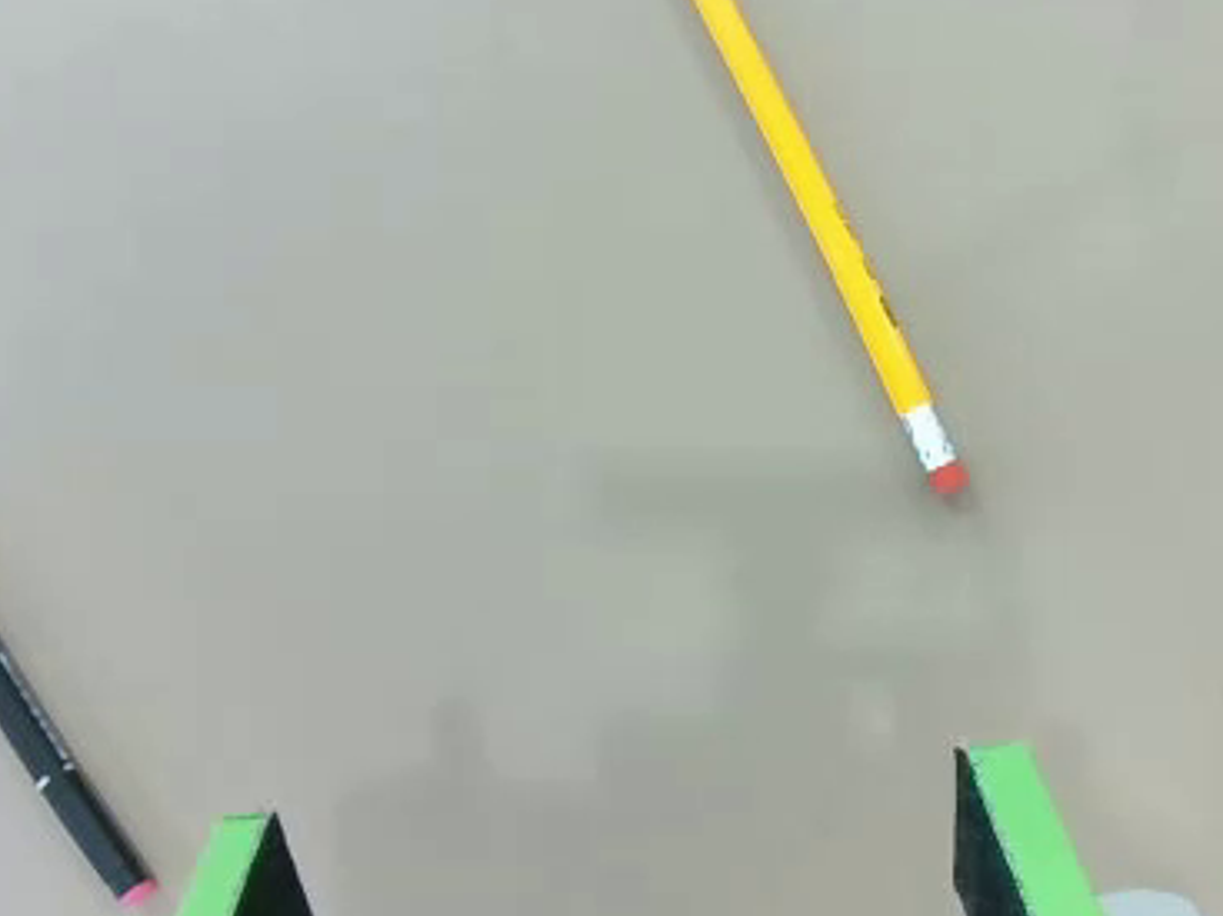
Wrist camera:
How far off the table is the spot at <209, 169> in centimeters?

0.0 centimeters.

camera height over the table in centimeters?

25.3 centimeters.

